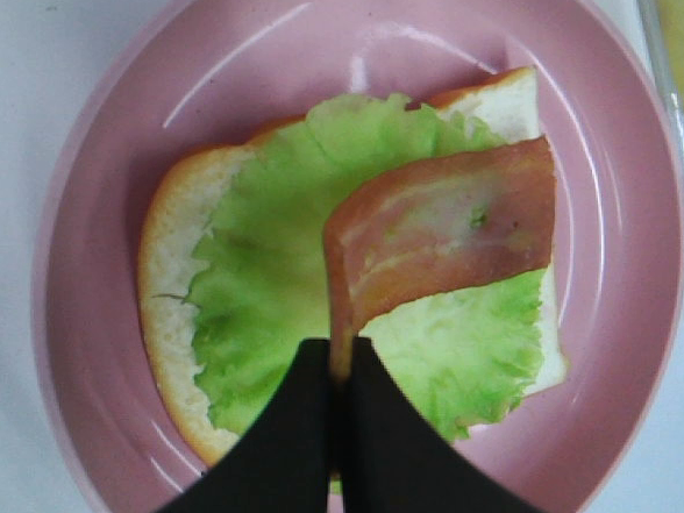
How far is the surface at (50, 327) from me, looking through this camera (m)?
~0.145 m.

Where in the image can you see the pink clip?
I can't spot any pink clip.

Where in the image do you see the lettuce, and how far from the camera (in m)?
(264, 277), 0.154 m

